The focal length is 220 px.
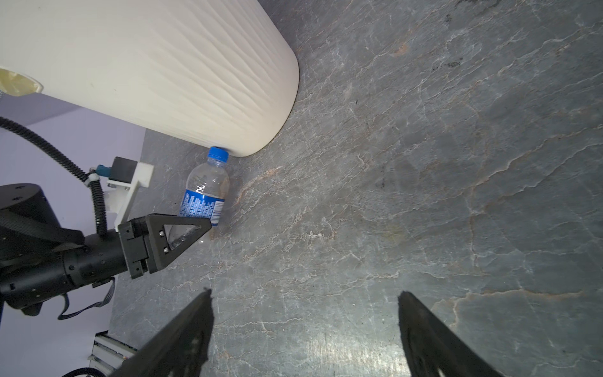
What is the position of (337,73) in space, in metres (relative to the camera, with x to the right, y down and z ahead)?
(0.053, -0.160, 0.315)

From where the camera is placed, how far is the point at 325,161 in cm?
29.7

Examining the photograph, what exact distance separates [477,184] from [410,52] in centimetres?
16.7

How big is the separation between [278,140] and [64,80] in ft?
0.79

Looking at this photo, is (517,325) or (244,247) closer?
(517,325)

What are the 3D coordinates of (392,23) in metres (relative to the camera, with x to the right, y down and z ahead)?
(0.121, -0.205, 0.277)

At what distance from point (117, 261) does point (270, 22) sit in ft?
1.20

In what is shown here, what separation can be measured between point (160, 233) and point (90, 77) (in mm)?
175

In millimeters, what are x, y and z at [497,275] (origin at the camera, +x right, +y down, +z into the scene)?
(164, 68, 179)

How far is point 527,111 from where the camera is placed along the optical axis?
0.610 feet

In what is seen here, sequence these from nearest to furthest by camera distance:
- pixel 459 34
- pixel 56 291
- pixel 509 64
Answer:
1. pixel 509 64
2. pixel 459 34
3. pixel 56 291

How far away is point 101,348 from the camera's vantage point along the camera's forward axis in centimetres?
58.4

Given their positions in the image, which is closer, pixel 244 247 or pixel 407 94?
pixel 407 94

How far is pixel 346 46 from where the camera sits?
314 millimetres

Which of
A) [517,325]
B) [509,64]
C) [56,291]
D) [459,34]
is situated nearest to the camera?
[517,325]

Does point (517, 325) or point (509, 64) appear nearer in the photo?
point (517, 325)

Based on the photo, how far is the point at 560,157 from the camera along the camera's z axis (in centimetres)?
17.0

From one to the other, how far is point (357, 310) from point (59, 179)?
0.82 metres

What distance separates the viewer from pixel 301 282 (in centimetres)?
28.4

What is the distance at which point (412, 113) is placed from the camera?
0.793 ft

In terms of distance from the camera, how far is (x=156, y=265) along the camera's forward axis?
10.99 inches

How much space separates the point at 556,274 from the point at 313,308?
22.0 centimetres

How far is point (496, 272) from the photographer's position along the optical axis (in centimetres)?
18.0
